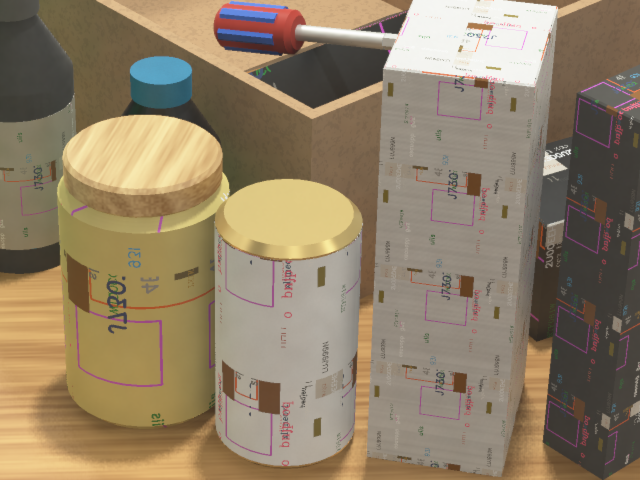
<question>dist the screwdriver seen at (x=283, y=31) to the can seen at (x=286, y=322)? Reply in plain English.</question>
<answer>I get 320 millimeters.</answer>
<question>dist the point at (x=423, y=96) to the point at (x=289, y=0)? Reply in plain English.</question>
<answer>I get 534 millimeters.</answer>
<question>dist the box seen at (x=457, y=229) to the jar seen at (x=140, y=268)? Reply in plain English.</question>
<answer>I get 146 millimeters.</answer>
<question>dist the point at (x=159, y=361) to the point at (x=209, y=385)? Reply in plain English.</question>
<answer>I get 35 millimeters.</answer>
